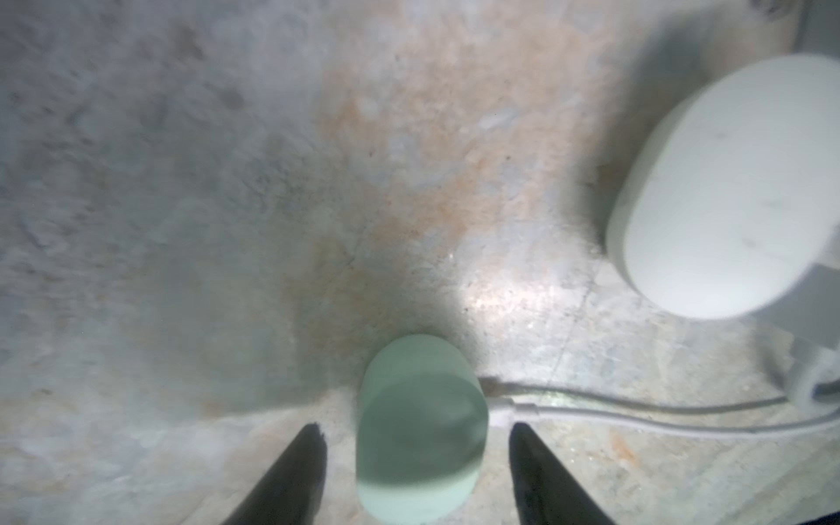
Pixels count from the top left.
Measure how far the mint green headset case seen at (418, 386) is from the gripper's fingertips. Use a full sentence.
The distance separating the mint green headset case seen at (418, 386) from the fingertips is 2 centimetres.
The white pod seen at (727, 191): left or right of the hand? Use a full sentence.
With respect to the fingers, the white pod seen at (727, 191) is located on the right.
